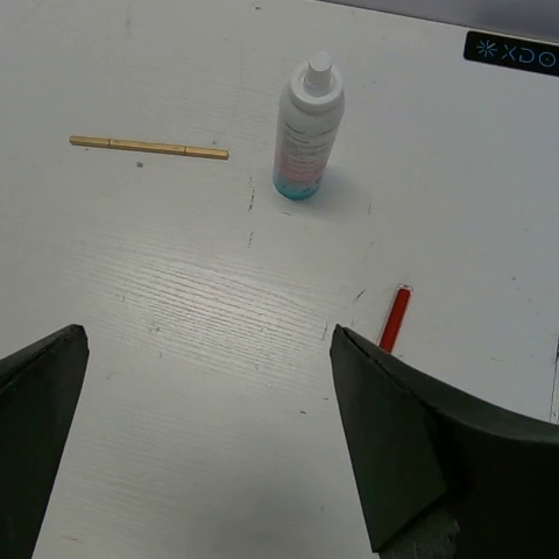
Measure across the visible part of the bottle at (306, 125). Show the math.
Actual size ≈ 4.4 cm
Edge pixels: (277, 115), (335, 135)
Size in pixels = √((335 − 277)² + (135 − 115)²) = 61 px
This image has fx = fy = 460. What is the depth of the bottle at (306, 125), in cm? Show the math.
Depth = focal length × actual size ÷ size in pixels = 460 × 4.4 ÷ 61 = 33.2 cm
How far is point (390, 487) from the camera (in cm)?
9.7
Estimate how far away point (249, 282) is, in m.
0.40
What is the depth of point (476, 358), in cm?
37.4
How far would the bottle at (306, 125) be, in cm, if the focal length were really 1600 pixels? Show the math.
Depth = focal length × actual size ÷ size in pixels = 1600 × 4.4 ÷ 61 = 115.4 cm
